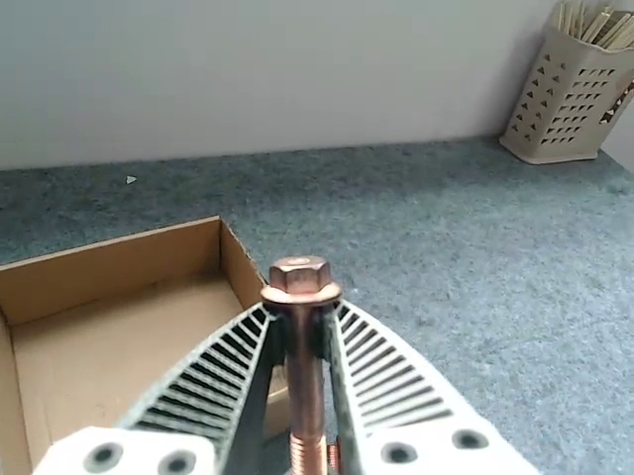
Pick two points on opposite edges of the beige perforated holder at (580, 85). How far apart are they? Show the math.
Actual size ≈ 15.6 cm
Edges: (547, 163), (597, 46)
Size in the image = √((597 - 547)² + (163 - 46)²) = 127 px
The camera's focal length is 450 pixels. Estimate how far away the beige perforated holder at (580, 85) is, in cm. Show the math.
Depth = focal length · actual size / size in the image = 450 · 15.6 / 127 = 55.3 cm
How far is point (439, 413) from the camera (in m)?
0.08
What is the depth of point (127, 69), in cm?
39.8
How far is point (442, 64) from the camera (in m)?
0.53
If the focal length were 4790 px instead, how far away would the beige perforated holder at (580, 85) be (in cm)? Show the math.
Depth = focal length · actual size / size in the image = 4790 · 15.6 / 127 = 588.4 cm
